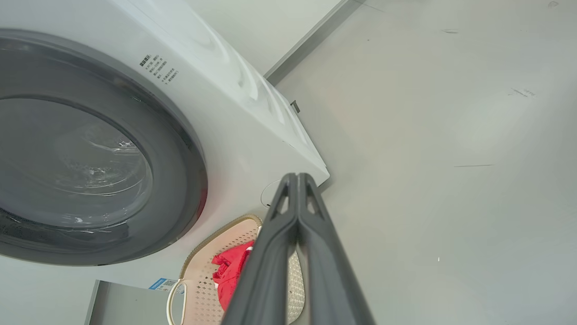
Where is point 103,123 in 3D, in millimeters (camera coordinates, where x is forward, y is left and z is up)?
(419, 309, 65)

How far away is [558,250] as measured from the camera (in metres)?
0.295

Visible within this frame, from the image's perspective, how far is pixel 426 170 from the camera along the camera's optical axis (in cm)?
47.1

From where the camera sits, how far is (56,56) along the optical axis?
0.323 metres

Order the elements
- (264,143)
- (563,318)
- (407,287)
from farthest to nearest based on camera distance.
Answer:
1. (264,143)
2. (407,287)
3. (563,318)

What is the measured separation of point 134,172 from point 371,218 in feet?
1.563

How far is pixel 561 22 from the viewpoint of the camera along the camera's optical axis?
44.0 cm

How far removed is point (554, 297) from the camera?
273 millimetres

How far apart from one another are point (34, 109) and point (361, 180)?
59.3 cm

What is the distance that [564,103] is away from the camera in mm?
376

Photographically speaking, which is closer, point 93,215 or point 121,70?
point 121,70

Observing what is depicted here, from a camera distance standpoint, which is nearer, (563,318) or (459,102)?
(563,318)

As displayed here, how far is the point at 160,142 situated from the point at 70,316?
3.644 feet

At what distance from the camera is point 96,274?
0.578 meters

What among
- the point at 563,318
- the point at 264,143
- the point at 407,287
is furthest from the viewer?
the point at 264,143

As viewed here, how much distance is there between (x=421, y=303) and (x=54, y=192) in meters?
0.701

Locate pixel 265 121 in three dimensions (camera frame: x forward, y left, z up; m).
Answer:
(0.477, 0.043, 0.076)

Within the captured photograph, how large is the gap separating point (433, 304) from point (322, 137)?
48.4 cm

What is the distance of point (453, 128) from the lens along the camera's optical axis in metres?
0.479

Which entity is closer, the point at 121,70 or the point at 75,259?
the point at 121,70

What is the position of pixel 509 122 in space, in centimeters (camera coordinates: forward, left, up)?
(41.8, -36.8, 6.6)

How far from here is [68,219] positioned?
1.642ft

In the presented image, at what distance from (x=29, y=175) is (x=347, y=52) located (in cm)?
89.2
